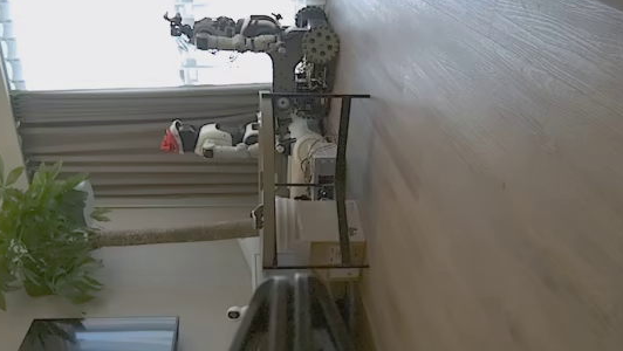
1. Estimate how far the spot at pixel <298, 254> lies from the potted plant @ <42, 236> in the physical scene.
2.28 metres
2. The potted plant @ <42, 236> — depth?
4.06 metres
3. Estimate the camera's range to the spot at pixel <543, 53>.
1.08 metres
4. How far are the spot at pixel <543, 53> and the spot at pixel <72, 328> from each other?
3.31 metres
